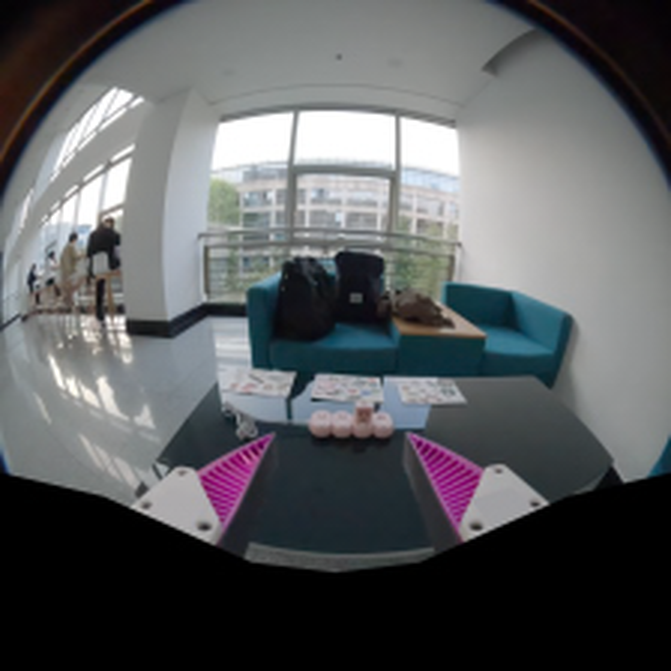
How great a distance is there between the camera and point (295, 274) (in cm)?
112.3

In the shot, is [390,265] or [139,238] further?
[390,265]

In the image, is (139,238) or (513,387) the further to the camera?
(139,238)

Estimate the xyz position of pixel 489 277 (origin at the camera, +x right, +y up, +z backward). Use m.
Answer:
(1.536, 0.576, -2.254)

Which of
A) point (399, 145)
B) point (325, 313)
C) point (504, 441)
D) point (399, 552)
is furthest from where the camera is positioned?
point (399, 145)

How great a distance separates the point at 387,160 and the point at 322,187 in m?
0.965

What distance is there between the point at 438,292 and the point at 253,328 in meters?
2.839

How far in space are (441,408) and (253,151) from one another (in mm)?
3819

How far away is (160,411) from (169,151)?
8.841ft

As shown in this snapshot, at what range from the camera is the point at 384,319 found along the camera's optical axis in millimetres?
1478

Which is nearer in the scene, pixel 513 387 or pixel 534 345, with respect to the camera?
pixel 513 387

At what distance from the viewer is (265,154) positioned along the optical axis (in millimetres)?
2881

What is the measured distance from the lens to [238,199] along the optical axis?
10.188 feet

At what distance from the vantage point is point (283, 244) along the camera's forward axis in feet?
10.691

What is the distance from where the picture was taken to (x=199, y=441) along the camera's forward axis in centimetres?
50.7

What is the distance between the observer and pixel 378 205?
121.87 inches

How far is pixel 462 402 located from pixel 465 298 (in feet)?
4.365

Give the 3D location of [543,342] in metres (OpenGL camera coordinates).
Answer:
(1.371, -0.055, -1.320)

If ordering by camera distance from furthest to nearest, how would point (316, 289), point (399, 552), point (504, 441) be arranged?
point (316, 289)
point (504, 441)
point (399, 552)

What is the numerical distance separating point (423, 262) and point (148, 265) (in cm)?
339.3

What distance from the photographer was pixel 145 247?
2230 millimetres

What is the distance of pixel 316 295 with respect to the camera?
47.61 inches

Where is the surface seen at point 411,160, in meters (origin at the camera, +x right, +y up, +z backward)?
(1.006, 2.318, -2.807)
